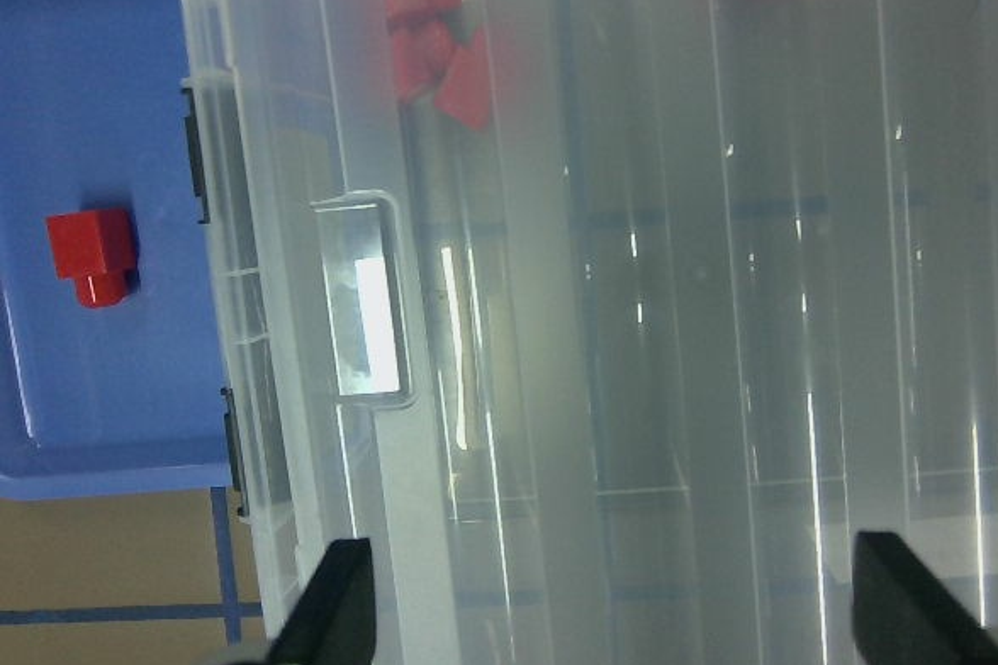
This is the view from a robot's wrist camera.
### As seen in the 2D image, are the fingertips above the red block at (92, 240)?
No.

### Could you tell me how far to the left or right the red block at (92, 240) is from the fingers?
Lining my fingers up with the red block at (92, 240) takes a sideways move of 10.8 in to the left.

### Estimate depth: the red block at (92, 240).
The camera is separated from the red block at (92, 240) by 17.7 in.

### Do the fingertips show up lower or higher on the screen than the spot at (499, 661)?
In the photo, the fingertips appear higher than the spot at (499, 661).

